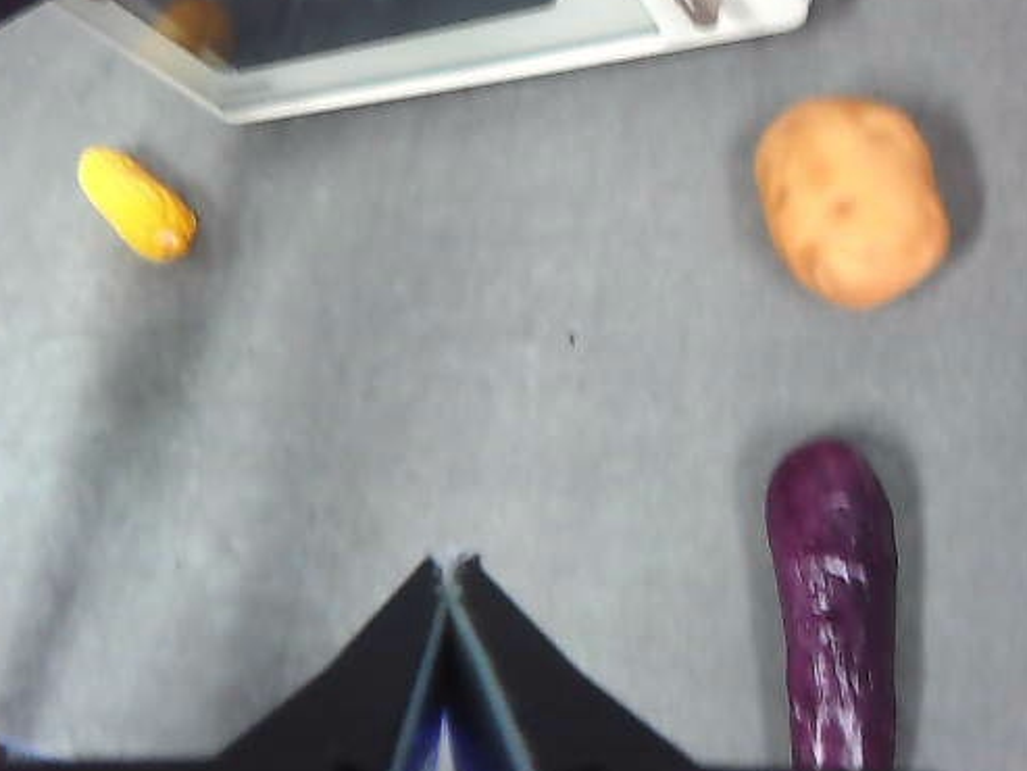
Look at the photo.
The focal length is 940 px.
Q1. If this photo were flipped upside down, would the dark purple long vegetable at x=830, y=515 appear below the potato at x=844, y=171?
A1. No.

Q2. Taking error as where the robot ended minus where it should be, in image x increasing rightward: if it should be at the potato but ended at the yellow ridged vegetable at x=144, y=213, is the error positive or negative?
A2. Negative.

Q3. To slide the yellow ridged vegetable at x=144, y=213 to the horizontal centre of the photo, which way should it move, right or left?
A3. Right.

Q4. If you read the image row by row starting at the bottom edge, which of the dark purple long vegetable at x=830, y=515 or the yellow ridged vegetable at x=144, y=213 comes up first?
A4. The dark purple long vegetable.

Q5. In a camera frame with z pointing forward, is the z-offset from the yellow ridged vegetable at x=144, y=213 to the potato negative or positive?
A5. Negative.

